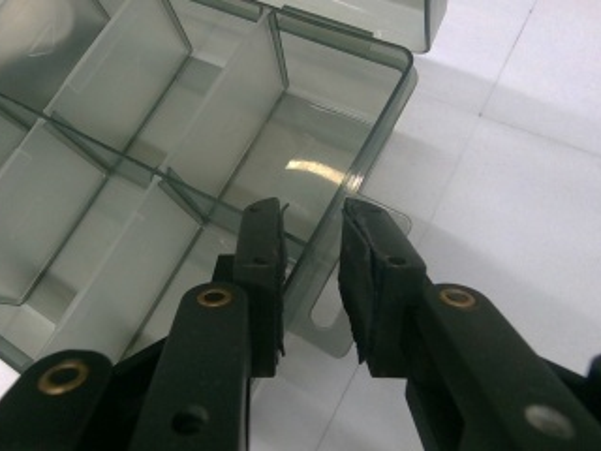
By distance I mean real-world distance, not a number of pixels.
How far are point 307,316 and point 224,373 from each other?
8.6cm

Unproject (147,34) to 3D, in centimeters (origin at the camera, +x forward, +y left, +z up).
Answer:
(14.9, 5.7, 7.1)

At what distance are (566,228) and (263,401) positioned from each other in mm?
114

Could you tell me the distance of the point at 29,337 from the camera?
14.6 cm

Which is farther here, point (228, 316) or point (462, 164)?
point (462, 164)

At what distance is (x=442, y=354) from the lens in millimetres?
62

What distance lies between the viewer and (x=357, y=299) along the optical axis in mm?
85

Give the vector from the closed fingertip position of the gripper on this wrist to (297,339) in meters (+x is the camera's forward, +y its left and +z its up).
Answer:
(0.024, 0.004, -0.031)

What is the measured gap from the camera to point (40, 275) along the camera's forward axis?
6.00 inches

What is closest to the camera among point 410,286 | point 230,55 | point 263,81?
point 410,286

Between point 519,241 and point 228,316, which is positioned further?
point 519,241

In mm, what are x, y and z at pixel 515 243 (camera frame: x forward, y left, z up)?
(139, -71, -6)

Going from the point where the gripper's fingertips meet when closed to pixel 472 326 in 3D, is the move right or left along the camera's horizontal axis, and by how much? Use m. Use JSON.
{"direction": "right", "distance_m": 0.024}

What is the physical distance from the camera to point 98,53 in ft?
0.440

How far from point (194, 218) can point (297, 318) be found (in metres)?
0.050

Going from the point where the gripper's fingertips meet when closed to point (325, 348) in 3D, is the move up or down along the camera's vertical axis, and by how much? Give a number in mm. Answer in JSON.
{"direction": "down", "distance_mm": 34}

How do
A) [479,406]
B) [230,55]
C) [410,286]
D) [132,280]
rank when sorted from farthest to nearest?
[230,55]
[132,280]
[410,286]
[479,406]

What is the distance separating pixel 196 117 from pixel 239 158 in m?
0.038

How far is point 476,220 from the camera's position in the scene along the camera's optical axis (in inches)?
5.61

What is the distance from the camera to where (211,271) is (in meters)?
0.147

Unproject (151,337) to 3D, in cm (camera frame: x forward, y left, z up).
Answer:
(13.7, 5.1, -3.8)

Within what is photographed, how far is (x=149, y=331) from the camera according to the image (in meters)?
0.138

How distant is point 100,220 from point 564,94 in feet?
0.595

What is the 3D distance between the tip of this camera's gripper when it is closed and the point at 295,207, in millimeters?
40

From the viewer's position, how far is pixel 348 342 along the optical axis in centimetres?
13.4

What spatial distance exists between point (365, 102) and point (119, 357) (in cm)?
12.6
